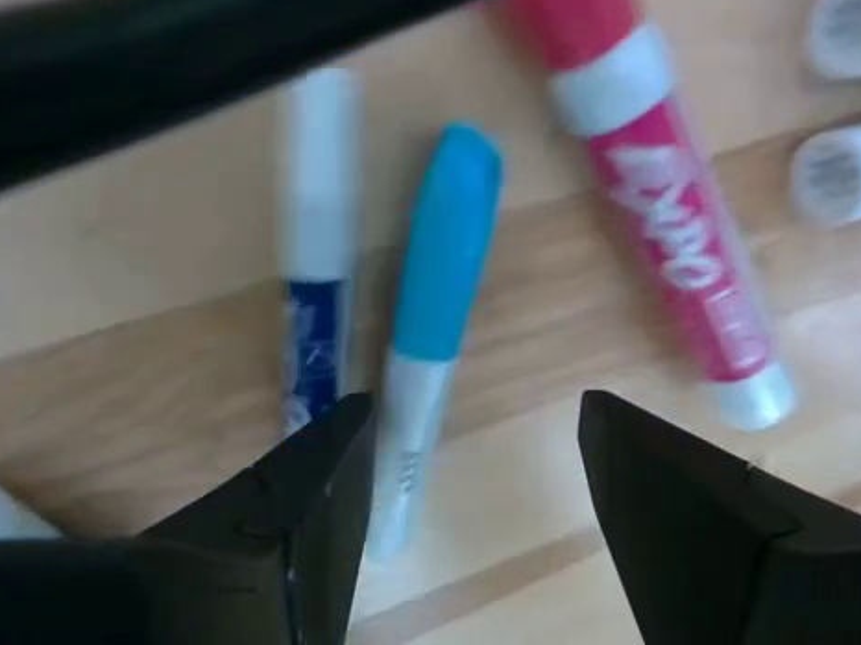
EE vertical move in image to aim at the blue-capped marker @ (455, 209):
Up
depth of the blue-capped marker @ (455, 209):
9.2cm
